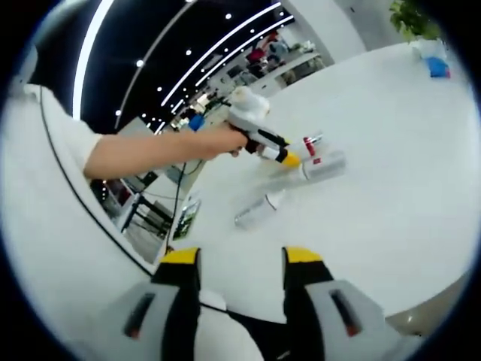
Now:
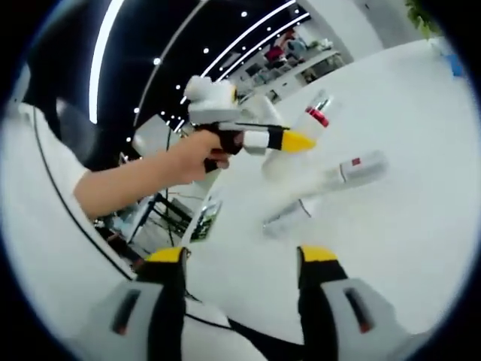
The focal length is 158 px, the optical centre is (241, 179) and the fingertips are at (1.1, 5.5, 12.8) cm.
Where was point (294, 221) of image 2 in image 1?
[262, 214]
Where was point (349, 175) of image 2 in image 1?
[311, 173]
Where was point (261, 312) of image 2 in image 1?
[237, 296]
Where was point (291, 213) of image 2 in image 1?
[259, 207]
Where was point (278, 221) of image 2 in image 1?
[248, 215]
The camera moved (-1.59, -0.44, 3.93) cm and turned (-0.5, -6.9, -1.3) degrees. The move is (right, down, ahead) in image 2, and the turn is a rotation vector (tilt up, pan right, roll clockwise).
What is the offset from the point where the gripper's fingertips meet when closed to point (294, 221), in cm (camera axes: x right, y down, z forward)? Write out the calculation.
Match in image 1: (262, 214)
Lens distortion: too large to triangulate
Depth ≈ 24.5 cm
Right of the camera ≈ 8.7 cm
Down from the camera ≈ 7.0 cm
Offset = (right, down, depth) − fingertips = (8.7, 7.0, 24.5) − (1.1, 5.5, 12.8) = (7.6, 1.5, 11.7) cm
Between the fingers? no
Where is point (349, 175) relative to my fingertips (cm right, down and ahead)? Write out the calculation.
Match in image 1: (311, 173)
Lens distortion: too large to triangulate
Depth ≈ 20.7 cm
Right of the camera ≈ 17.0 cm
Down from the camera ≈ -0.6 cm
Offset = (right, down, depth) − fingertips = (17.0, -0.6, 20.7) − (1.1, 5.5, 12.8) = (15.9, -6.1, 7.9) cm
Between the fingers? no
